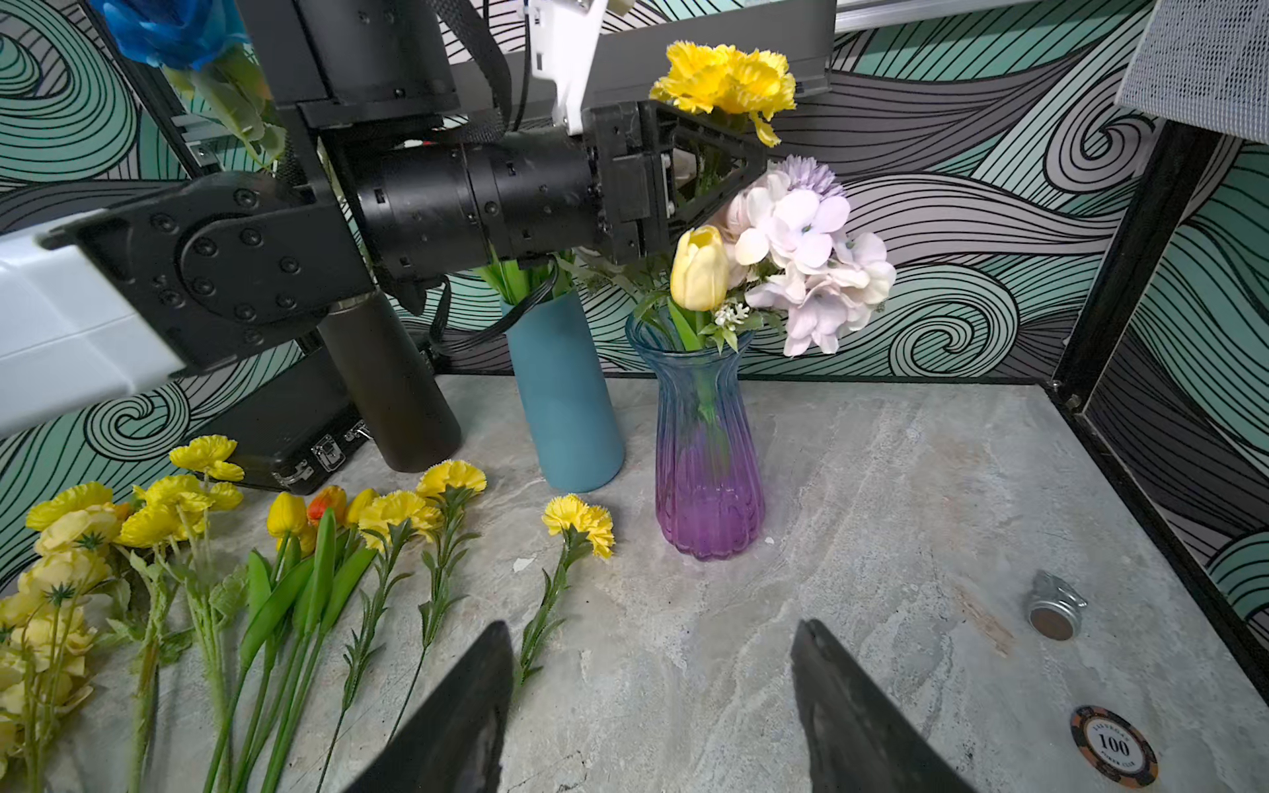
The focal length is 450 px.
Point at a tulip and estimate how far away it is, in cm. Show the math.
Position in the image: (696, 267)
Edge pixels: (672, 266), (729, 270)
Apparent span = sqrt((729 - 672)^2 + (270 - 266)^2) = 57 px
Actual span: about 3.3 cm
Depth = focal length * actual span / apparent span = 450 * 3.3 / 57 = 26.1 cm
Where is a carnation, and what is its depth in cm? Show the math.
Position in the image: (721, 76)
Edge pixels: (668, 57), (794, 108)
Apparent span = sqrt((794 - 668)^2 + (108 - 57)^2) = 136 px
Actual span: about 7.1 cm
Depth = focal length * actual span / apparent span = 450 * 7.1 / 136 = 23.5 cm
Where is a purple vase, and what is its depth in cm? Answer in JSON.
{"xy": [706, 493], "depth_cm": 37.9}
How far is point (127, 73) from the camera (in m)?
0.596
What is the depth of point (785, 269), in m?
0.237
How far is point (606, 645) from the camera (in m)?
0.380
